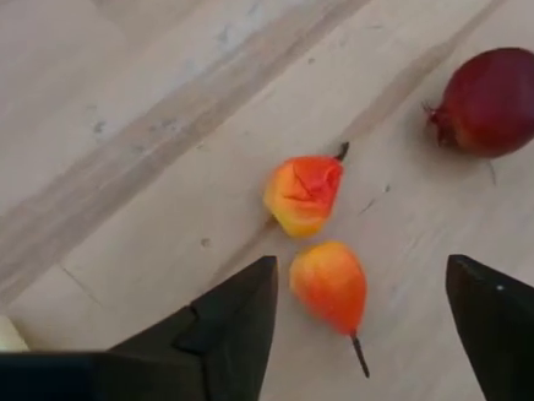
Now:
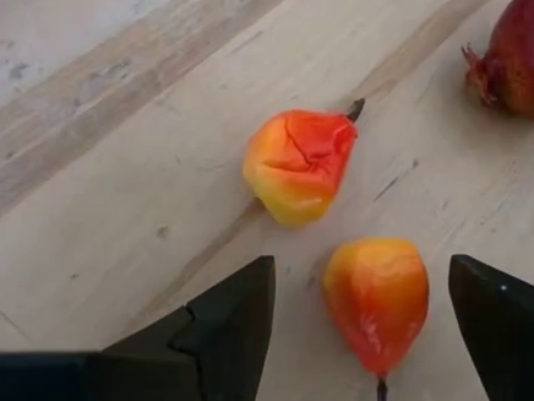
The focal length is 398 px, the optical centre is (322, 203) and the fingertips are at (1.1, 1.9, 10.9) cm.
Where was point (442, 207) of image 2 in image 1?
[409, 220]
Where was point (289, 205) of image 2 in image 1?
[296, 223]
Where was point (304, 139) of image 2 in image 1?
[306, 178]
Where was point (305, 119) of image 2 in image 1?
[307, 164]
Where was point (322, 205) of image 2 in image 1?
[319, 223]
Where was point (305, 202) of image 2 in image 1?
[307, 222]
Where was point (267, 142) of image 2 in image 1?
[281, 181]
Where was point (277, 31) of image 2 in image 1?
[284, 91]
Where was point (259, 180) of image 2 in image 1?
[275, 206]
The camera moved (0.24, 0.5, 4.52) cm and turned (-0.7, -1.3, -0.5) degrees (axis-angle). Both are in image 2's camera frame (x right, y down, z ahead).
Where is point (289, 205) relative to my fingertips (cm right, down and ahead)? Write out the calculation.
Same point in image 1: (296, 223)
Lens distortion: small
Without the rotation = (296, 223) rotated by (0.7, 1.3, 0.5) degrees = (305, 218)
Disparity in x = 305 − 289 = 16 px
Pixels from centre = 305 − 322 = -17 px
Depth = (focal length × move right − pixels from centre × move ahead) ÷ disparity = (398 × 0.24 − (-17) × 4.52) ÷ 16 = (95.52 − (-76.84)) ÷ 16 = 172.36 ÷ 16 = 10.8 cm
Right of the camera = (x − centre x) × depth ÷ focal length = (289 − 322) × 10.8 ÷ 398 = -0.9 cm
Down from the camera = (y − centre y) × depth ÷ focal length = (205 − 203) × 10.8 ÷ 398 = 0.1 cm
Offset = (right, down, depth) − fingertips = (-0.9, 0.1, 10.8) − (1.1, 1.9, 10.9) = (-2.0, -1.8, -0.1) cm
Between the fingers? maybe
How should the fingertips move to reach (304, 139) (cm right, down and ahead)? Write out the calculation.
Same point in image 1: (306, 178)
Lens distortion: small
Without the rotation = (306, 178) rotated by (0.7, 1.3, 0.5) degrees = (315, 173)
Disparity in y = 173 − 139 = 34 px
Pixels from centre = 173 − 203 = -30 px
Depth = (focal length × move down − pixels from centre × move ahead) ÷ disparity = (398 × 0.5 − (-30) × 4.52) ÷ 34 = (199 − (-135.6)) ÷ 34 = 334.6 ÷ 34 = 9.8 cm
Right of the camera = (x − centre x) × depth ÷ focal length = (304 − 322) × 9.8 ÷ 398 = -0.4 cm
Down from the camera = (y − centre y) × depth ÷ focal length = (139 − 203) × 9.8 ÷ 398 = -1.6 cm
Offset = (right, down, depth) − fingertips = (-0.4, -1.6, 9.8) − (1.1, 1.9, 10.9) = (-1.5, -3.5, -1.1) cm
Between the fingers? no
